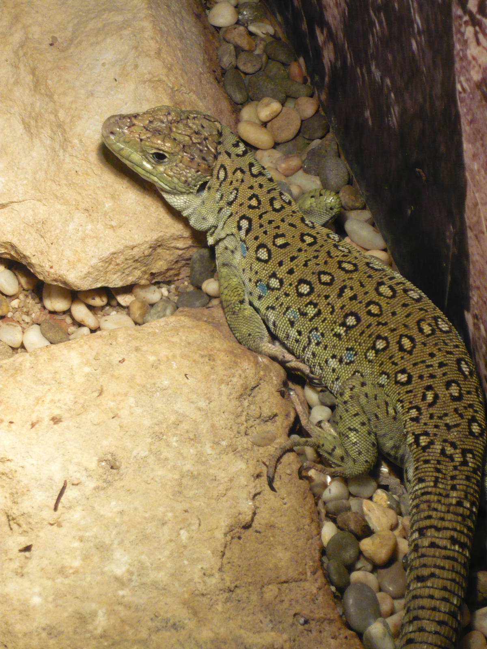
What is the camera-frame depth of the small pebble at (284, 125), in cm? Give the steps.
Opposite edges: (298, 113), (273, 140)
Real size across the line of sight ≈ 2.0 cm
Size in the image = √((298 − 273)² + (140 − 113)²) = 37 px
Focal length ≈ 1870 px
Distance from the camera = focal length × real size / size in the image = 1870 × 2.0 / 37 = 101.1 cm
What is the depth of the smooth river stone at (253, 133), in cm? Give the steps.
Opposite edges: (237, 126), (274, 144)
Real size across the line of sight ≈ 2.2 cm
Size in the image = √((274 − 237)² + (144 − 126)²) = 41 px
Distance from the camera = focal length × real size / size in the image = 1870 × 2.2 / 41 = 100.3 cm
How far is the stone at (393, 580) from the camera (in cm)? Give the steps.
Opposite edges: (396, 561), (396, 598)
Real size across the line of sight ≈ 1.7 cm
Size in the image = 598 − 561 = 37 px
Distance from the camera = focal length × real size / size in the image = 1870 × 1.7 / 37 = 85.9 cm
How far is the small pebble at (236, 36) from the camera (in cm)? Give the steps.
Opposite edges: (222, 29), (255, 48)
Real size across the line of sight ≈ 1.9 cm
Size in the image = √((255 − 222)² + (48 − 29)²) = 38 px
Distance from the camera = focal length × real size / size in the image = 1870 × 1.9 / 38 = 93.5 cm
